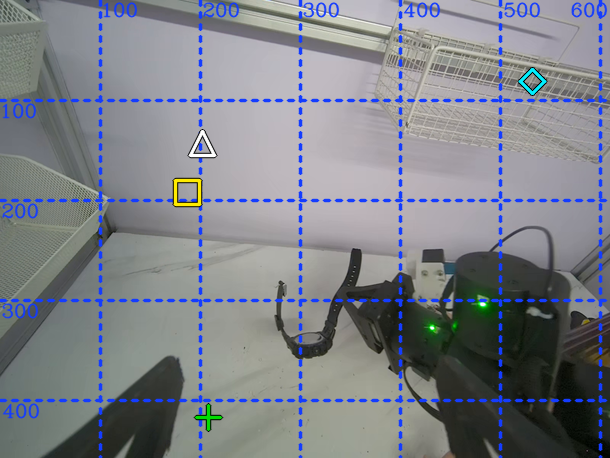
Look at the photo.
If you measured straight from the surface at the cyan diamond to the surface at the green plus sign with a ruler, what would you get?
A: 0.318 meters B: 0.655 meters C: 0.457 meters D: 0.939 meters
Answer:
B
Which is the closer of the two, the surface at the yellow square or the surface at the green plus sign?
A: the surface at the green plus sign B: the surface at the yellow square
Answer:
A
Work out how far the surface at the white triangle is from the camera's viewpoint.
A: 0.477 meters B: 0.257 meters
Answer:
A
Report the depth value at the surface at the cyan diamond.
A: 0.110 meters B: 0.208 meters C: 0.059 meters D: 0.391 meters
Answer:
D
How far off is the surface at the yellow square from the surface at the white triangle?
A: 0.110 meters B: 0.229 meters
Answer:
A
